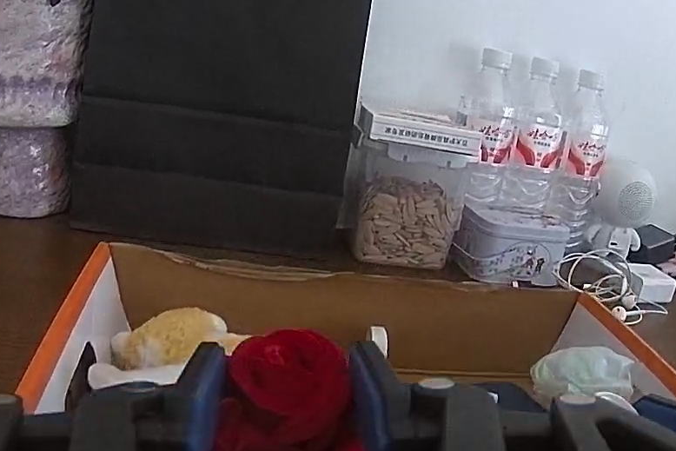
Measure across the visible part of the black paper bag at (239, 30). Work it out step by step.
Actual span ≈ 24.8 cm
Endpoints: (96, 9), (363, 49)
Span in the image = √((363 − 96)² + (49 − 9)²) = 270 px
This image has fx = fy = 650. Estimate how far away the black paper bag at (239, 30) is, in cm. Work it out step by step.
Depth = focal length × actual span / span in the image = 650 × 24.8 / 270 = 59.7 cm
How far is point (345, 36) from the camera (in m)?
0.574
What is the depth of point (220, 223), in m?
0.612
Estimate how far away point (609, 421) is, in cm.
8.7
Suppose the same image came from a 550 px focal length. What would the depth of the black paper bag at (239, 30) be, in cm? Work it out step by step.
Depth = focal length × actual span / span in the image = 550 × 24.8 / 270 = 50.5 cm
